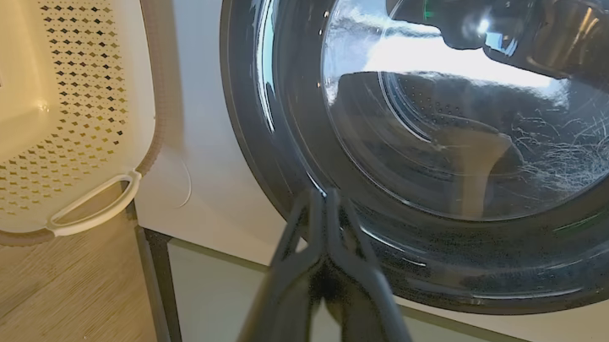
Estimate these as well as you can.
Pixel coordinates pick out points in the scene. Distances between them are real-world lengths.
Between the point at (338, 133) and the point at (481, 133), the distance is 0.146m.
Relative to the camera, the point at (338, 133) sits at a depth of 0.449m.
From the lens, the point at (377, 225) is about 0.459m away.
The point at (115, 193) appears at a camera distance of 0.451m.
